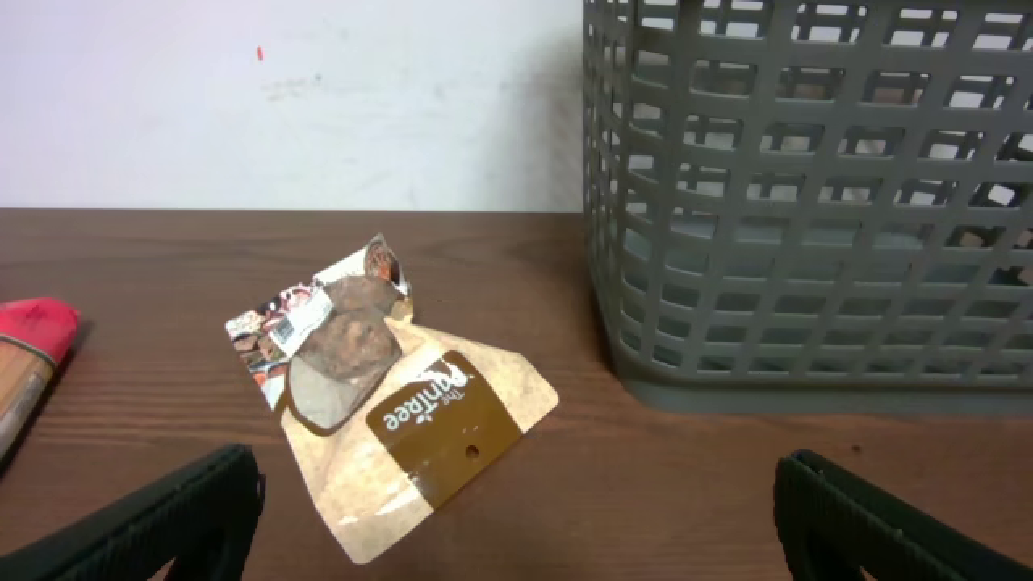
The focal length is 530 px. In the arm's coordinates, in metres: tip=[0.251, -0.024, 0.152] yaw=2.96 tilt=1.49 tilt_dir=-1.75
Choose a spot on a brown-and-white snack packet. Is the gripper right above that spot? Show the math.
Brown-and-white snack packet: at (407, 402)
Where the gripper would land: below the image
Gap right in the image ≈ -0.059 m
Gap up in the image ≈ 0.158 m
Image right, in the arm's axes = (cos(yaw), sin(yaw)) = (cos(2.96), sin(2.96)) = (-0.984, 0.181)
Image up, in the arm's axes = (-sin(yaw), cos(yaw)) = (-0.181, -0.984)
Move = gap right * image right + gap up * image up = -0.059 * (-0.984, 0.181) + 0.158 * (-0.181, -0.984) = (0.029, -0.166) m
New position = tip + move = (0.251, -0.024) + (0.029, -0.166) = (0.280, -0.190) m
Distance to move = sqrt(0.029^2 + (-0.166)^2) = 0.169 m
Lined up (within 0.02 m)? 0.169 >= 0.02, so no
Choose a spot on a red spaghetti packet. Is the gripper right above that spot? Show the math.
Red spaghetti packet: at (37, 320)
Where the gripper would land: below the image
Gap right in the image ≈ -0.321 m
Gap up in the image ≈ 0.223 m
Image right, in the arm's axes = (cos(yaw), sin(yaw)) = (cos(2.96), sin(2.96)) = (-0.984, 0.181)
Image up, in the arm's axes = (-sin(yaw), cos(yaw)) = (-0.181, -0.984)
Move = gap right * image right + gap up * image up = -0.321 * (-0.984, 0.181) + 0.223 * (-0.181, -0.984) = (0.276, -0.278) m
New position = tip + move = (0.251, -0.024) + (0.276, -0.278) = (0.527, -0.302) m
Distance to move = sqrt(0.276^2 + (-0.278)^2) = 0.392 m
Lined up (within 0.02 m)? 0.392 >= 0.02, so no
